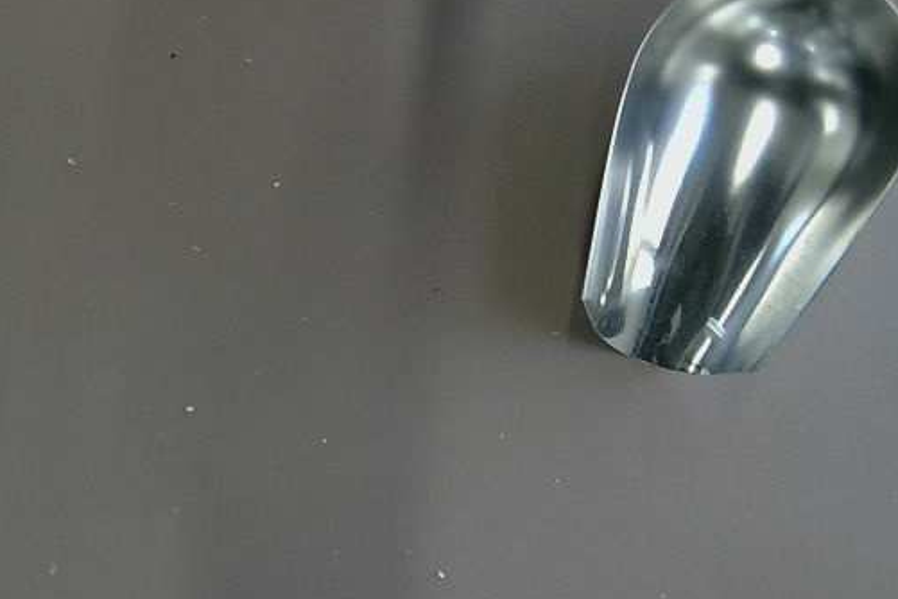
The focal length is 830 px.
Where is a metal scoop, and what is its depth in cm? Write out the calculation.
Position in the image: (748, 167)
Edges: (652, 26), (889, 184)
Apparent size = √((889 - 652)² + (184 - 26)²) = 285 px
True size ≈ 9.7 cm
Depth = focal length · true size / apparent size = 830 · 9.7 / 285 = 28.2 cm
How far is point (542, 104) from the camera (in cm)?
32.6
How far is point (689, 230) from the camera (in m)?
0.298
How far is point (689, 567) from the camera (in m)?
0.313
